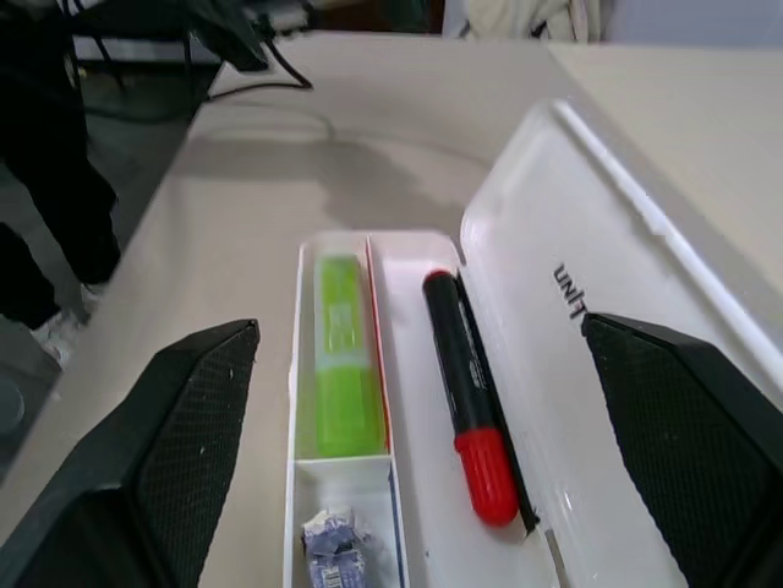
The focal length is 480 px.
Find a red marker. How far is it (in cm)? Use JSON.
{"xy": [480, 447], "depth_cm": 18.0}
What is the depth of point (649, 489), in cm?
7.8
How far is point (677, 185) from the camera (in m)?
0.37
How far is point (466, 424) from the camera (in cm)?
18.6
